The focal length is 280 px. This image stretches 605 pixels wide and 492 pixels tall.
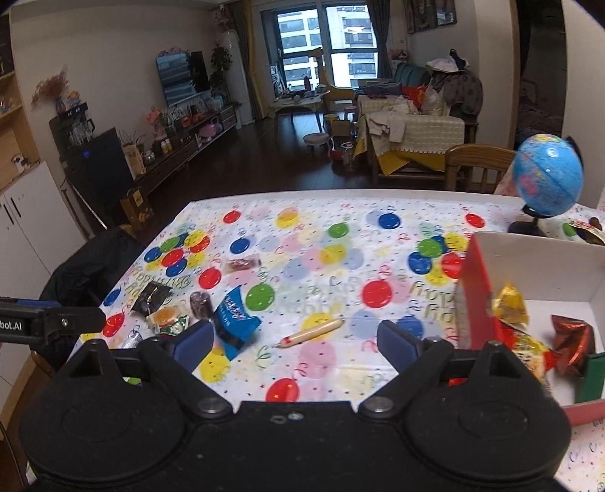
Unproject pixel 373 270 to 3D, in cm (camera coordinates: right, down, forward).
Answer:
(11.2, 1.9, 40.9)

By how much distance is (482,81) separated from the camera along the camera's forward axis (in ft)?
4.419

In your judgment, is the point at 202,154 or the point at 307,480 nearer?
the point at 307,480

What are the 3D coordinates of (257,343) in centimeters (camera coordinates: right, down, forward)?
(-5.0, 10.6, 34.0)

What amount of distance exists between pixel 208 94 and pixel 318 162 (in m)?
2.392

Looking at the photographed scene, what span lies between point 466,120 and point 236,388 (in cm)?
208.7

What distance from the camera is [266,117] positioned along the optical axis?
14.199 feet

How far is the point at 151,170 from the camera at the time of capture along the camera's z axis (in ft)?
7.615

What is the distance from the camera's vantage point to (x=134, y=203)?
6.624ft

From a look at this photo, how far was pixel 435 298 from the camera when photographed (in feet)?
1.142

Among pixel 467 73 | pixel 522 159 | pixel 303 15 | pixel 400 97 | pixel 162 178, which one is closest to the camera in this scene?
pixel 522 159

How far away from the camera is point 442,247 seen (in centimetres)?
42.1

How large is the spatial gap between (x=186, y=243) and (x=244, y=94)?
4377 millimetres

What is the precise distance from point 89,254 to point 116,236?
8.9cm

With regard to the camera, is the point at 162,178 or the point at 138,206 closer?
the point at 138,206

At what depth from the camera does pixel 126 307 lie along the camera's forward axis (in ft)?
1.376

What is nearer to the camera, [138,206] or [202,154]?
[138,206]

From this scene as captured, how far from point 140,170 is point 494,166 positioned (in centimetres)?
260.4

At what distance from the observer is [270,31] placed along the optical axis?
357.4cm

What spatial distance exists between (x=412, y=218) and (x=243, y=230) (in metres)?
0.322

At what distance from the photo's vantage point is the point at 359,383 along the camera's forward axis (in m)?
0.280

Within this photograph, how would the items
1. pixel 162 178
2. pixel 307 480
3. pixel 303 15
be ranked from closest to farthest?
1. pixel 307 480
2. pixel 162 178
3. pixel 303 15

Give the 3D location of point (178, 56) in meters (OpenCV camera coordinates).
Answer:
(-1.569, -2.649, 2.771)
